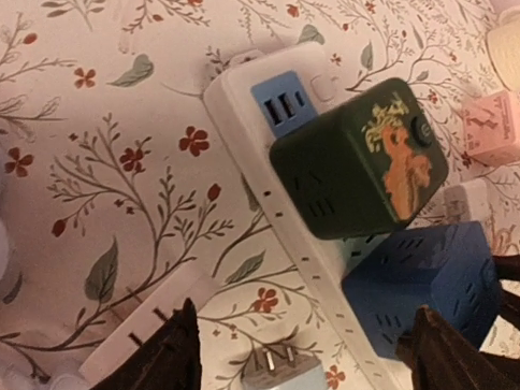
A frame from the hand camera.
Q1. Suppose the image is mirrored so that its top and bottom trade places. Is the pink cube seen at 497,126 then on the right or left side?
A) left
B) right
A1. B

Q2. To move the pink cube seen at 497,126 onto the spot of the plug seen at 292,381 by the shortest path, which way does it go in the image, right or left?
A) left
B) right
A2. A

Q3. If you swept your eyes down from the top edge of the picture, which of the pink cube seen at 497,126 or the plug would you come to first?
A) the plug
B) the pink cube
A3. B

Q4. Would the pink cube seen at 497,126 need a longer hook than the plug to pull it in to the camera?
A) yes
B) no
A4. A

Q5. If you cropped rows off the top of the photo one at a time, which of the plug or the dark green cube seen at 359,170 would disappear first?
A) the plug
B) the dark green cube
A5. B

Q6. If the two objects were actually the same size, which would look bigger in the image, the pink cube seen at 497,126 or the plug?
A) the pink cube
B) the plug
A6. B

